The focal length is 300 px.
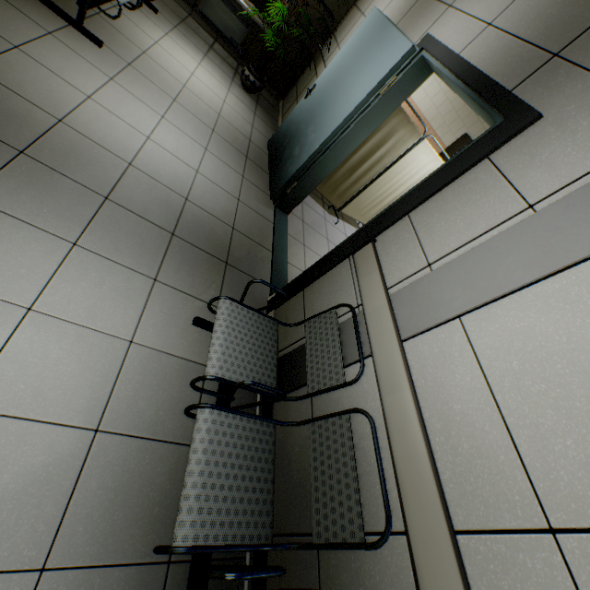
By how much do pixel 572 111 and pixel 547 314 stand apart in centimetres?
101

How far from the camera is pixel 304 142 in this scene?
354 cm

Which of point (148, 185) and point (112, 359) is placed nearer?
point (112, 359)

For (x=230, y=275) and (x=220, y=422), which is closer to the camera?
(x=220, y=422)

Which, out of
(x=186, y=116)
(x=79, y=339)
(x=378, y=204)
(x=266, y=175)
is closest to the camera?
(x=79, y=339)

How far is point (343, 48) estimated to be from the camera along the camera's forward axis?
3648 mm

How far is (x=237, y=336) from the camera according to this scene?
5.67 feet

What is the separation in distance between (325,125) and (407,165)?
1.71 metres

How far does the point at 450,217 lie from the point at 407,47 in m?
2.04

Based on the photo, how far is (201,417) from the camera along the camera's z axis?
54.0 inches

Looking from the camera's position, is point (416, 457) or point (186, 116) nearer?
point (416, 457)

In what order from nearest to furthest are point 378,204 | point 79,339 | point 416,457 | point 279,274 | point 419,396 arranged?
point 416,457, point 419,396, point 79,339, point 279,274, point 378,204

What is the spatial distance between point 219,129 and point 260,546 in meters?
4.16

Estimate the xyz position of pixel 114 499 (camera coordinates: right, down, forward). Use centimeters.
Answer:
(-84, 95, 137)

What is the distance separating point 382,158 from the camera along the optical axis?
13.8 feet

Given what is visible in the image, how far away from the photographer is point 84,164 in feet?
7.05

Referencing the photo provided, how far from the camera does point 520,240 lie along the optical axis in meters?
1.26

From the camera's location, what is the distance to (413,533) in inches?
42.8

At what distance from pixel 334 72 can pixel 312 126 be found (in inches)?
30.2

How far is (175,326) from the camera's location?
2.01 metres

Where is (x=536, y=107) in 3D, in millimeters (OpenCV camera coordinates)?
(1230, -957, 1505)

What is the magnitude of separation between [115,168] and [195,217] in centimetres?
69

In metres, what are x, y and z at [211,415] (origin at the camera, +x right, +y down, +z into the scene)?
(-0.39, 0.57, 1.39)
